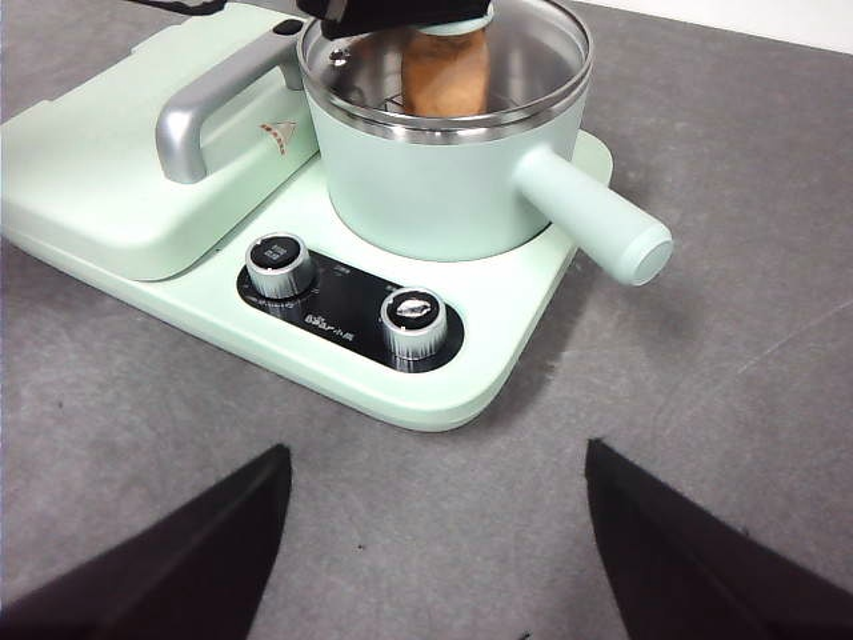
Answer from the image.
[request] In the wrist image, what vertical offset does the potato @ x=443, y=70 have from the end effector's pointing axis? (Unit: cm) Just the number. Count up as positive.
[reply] 7.9
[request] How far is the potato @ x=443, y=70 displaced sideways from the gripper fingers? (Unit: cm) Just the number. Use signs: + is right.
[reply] 0.3
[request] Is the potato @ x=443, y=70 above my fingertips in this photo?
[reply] yes
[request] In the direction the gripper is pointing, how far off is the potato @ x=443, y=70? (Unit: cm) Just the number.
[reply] 24.2
